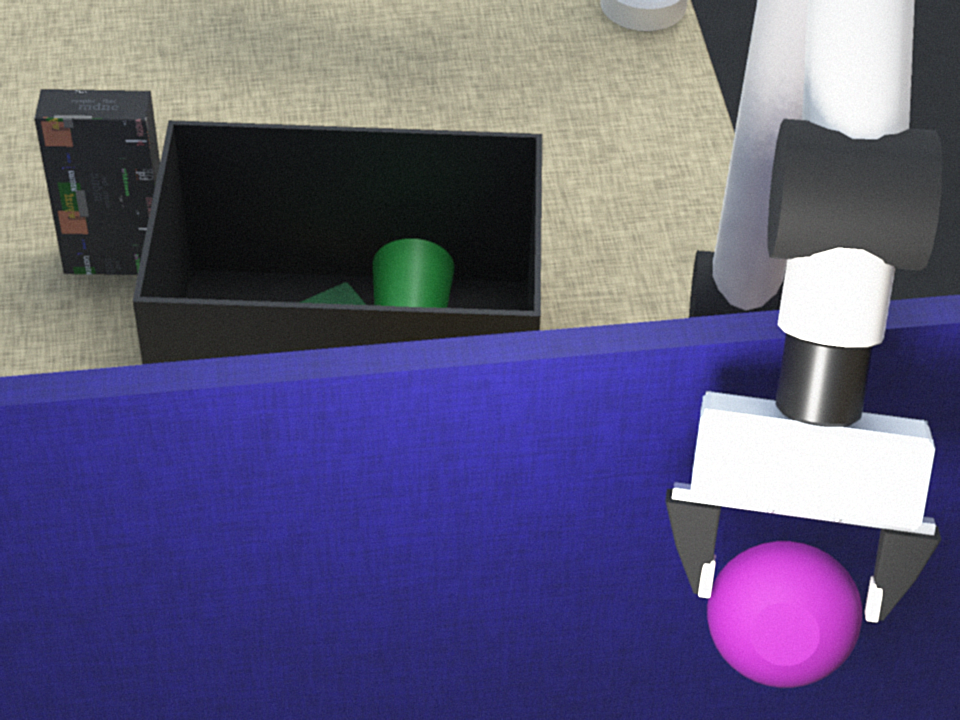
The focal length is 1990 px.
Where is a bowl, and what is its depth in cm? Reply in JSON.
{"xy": [784, 614], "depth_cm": 102.7}
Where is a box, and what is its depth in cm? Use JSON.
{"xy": [99, 175], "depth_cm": 162.5}
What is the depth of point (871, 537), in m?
1.202
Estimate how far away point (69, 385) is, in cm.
101.8
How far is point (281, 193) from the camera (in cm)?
164.4
